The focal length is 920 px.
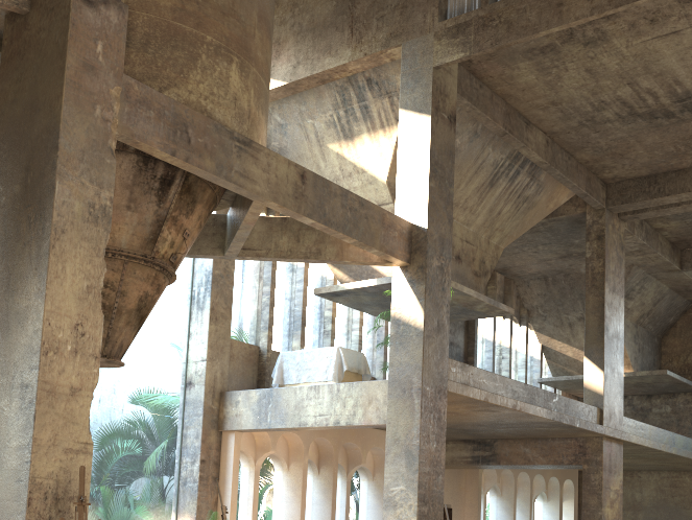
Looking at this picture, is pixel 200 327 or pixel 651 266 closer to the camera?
pixel 200 327

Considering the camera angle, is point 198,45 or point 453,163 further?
point 453,163

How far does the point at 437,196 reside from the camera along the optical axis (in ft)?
47.4

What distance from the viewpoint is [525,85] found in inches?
650

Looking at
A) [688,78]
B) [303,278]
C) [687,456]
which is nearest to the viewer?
[688,78]

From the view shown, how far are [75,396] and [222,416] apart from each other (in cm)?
858

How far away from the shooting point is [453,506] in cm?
2242

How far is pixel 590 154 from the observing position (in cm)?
1914

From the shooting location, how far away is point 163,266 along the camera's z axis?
38.6 ft

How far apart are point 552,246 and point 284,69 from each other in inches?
367

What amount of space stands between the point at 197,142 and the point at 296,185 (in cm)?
176

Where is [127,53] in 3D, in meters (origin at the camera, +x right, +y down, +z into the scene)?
(-2.46, -2.29, 10.76)

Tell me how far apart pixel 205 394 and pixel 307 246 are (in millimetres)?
3801

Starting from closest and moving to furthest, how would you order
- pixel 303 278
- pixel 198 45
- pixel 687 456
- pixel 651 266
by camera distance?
pixel 198 45 < pixel 303 278 < pixel 687 456 < pixel 651 266

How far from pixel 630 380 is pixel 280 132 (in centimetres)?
1350

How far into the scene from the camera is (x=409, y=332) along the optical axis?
45.3 ft

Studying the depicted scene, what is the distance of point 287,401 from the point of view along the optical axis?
15.4 meters

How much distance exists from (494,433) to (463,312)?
9.19ft

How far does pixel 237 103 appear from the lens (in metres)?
11.6

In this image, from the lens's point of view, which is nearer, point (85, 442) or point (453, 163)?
point (85, 442)

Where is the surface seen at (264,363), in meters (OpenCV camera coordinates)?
(-1.56, 1.97, 17.44)

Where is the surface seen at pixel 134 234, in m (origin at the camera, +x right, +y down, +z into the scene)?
(-2.59, -0.31, 11.34)

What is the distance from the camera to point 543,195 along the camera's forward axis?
19969mm
